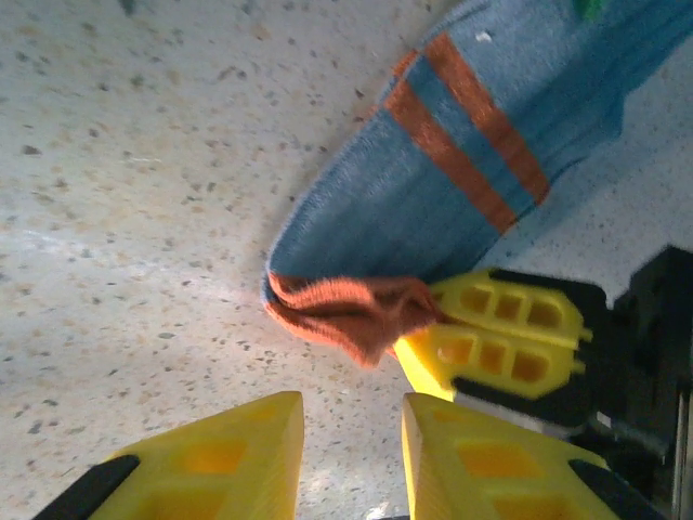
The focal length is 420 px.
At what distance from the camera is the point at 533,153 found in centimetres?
16.1

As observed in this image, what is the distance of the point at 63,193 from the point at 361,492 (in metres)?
0.23

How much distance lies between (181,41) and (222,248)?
0.06 meters

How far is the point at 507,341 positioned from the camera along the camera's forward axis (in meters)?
0.14

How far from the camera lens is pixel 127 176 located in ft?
0.36

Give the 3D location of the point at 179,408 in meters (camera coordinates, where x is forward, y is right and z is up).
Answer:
(0.153, -0.061, -0.055)

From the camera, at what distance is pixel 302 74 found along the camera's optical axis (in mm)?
117

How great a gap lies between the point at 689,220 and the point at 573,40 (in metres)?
0.22

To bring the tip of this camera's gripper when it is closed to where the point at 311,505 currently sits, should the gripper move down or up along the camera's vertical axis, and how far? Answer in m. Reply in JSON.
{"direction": "down", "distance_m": 0.100}

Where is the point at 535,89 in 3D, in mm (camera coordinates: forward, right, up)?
(143, 65, 58)

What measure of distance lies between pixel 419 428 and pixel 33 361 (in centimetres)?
11.2

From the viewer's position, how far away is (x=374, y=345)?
0.417 ft

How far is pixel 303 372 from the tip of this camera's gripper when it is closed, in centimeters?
8.5

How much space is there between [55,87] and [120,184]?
2.5 centimetres

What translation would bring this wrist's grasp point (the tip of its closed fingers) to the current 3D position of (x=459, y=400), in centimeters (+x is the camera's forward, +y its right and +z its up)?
(4.3, 3.5, -1.1)

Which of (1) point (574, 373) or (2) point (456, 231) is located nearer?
(1) point (574, 373)

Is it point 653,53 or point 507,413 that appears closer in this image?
point 507,413

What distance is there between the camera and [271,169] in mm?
126

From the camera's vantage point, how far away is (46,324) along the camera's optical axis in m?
0.12

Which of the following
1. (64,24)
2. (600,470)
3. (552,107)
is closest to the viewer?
(600,470)

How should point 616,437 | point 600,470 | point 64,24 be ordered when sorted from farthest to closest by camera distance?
point 616,437, point 64,24, point 600,470

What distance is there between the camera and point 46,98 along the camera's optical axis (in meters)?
0.09

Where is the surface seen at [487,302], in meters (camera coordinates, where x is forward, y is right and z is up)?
(0.153, 0.051, -0.016)

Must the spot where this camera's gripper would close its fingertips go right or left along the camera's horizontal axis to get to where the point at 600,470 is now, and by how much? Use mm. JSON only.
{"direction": "right", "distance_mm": 35}

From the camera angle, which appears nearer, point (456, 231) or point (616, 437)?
point (616, 437)

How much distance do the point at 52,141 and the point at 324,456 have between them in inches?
7.10

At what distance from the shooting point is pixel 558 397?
12.5 cm
